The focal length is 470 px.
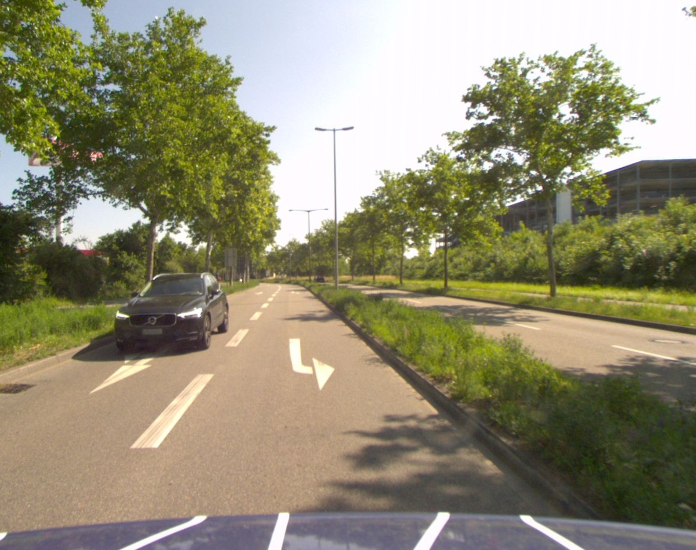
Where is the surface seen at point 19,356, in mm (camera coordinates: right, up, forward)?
(-6374, -1557, 8290)

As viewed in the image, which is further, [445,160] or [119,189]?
[445,160]

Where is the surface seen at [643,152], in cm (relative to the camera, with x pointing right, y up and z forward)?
(1174, 499, 2113)

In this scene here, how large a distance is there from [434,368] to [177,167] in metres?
13.5

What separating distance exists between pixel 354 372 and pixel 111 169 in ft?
44.5

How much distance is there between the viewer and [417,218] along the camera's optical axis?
49.0 metres

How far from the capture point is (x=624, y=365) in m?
9.47

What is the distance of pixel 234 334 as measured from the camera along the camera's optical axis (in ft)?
42.1

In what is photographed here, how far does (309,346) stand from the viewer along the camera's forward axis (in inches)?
431

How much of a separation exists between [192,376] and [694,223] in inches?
1526

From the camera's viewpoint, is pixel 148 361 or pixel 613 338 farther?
pixel 613 338

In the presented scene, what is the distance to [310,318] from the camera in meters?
17.5

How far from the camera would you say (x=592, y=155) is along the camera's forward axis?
69.9 ft

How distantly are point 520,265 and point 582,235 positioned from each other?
6.05 m

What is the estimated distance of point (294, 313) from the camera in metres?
19.3

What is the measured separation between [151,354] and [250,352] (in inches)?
84.3

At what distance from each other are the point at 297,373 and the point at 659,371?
6.23 m

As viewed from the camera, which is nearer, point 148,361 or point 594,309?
point 148,361

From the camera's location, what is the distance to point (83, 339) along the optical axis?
10215 mm

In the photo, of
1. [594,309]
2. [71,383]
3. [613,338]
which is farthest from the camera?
[594,309]

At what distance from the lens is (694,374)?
344 inches

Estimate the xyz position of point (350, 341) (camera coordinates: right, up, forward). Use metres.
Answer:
(-0.05, -1.63, 11.78)

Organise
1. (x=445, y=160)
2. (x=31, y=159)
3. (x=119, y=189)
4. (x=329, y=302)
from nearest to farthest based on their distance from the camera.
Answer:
(x=31, y=159)
(x=119, y=189)
(x=329, y=302)
(x=445, y=160)
